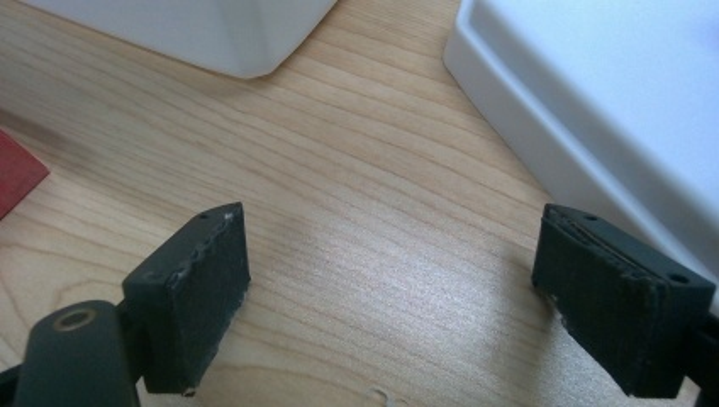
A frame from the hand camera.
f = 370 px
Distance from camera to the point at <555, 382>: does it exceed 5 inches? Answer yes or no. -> no
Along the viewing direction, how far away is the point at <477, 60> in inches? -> 4.9
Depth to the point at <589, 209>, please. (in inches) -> 4.1
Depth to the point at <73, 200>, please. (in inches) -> 4.6
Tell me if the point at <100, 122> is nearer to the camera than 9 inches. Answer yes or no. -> yes
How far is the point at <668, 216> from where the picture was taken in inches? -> 3.5
